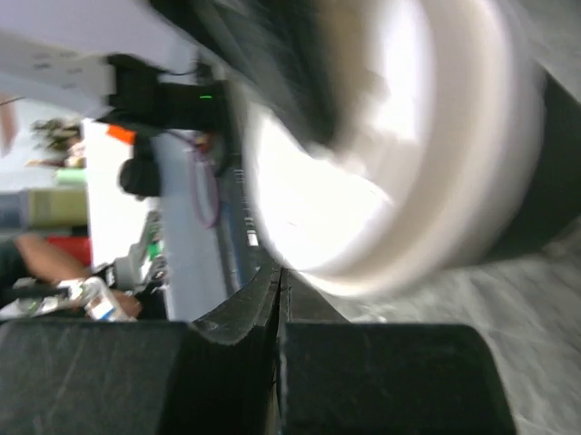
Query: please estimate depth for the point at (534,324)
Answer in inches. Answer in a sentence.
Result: From the viewpoint of this photo, the point at (534,324) is 6.5 in away.
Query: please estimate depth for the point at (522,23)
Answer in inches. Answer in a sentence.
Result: From the viewpoint of this photo, the point at (522,23) is 6.4 in away.
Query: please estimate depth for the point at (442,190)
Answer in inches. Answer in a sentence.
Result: From the viewpoint of this photo, the point at (442,190) is 2.7 in away.
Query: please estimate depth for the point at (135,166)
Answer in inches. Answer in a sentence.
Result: From the viewpoint of this photo, the point at (135,166) is 32.6 in away.
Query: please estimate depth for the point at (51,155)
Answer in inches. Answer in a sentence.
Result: From the viewpoint of this photo, the point at (51,155) is 94.5 in away.
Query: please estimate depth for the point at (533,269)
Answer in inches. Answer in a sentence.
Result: From the viewpoint of this photo, the point at (533,269) is 6.4 in away.
